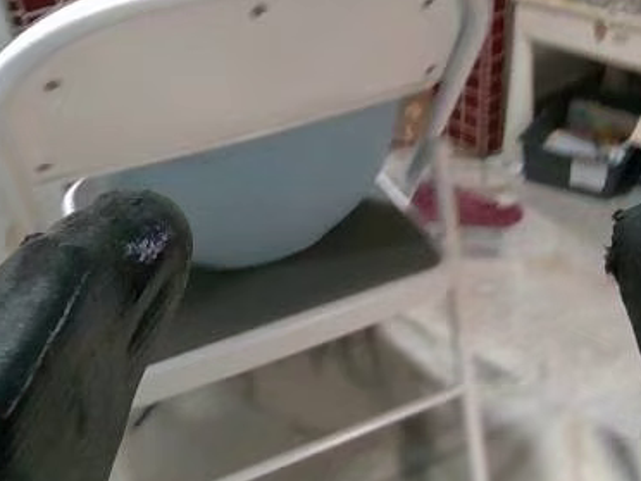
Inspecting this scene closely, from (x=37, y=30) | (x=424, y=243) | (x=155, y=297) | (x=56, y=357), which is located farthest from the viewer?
(x=424, y=243)

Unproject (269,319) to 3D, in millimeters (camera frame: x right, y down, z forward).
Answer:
(-51, 80, 721)

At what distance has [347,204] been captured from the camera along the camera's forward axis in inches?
30.31

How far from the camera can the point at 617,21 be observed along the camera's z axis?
131.3 cm

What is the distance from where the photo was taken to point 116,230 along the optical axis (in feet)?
0.27

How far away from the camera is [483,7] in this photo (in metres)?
0.58

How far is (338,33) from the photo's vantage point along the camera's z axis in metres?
0.53

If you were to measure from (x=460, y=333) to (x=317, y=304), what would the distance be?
0.692 feet

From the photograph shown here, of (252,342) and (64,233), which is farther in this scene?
(252,342)

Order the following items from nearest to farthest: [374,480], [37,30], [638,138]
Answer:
[37,30] → [374,480] → [638,138]

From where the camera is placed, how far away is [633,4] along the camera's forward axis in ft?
4.42

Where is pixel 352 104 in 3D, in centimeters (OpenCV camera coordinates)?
(2.9, -12.2, 61.7)

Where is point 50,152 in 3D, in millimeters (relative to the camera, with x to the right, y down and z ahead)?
(-202, -66, 524)

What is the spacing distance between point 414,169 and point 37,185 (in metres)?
0.44

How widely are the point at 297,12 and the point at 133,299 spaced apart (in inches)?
17.81

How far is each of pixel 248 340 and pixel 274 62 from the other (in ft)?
0.98

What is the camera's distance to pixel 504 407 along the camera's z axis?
110.0cm

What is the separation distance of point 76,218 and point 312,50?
0.47 m

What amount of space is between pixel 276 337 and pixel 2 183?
1.003 feet

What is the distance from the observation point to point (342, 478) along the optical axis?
101.9 centimetres

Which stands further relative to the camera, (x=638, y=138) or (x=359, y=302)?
(x=638, y=138)

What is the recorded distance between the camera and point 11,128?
1.621 feet
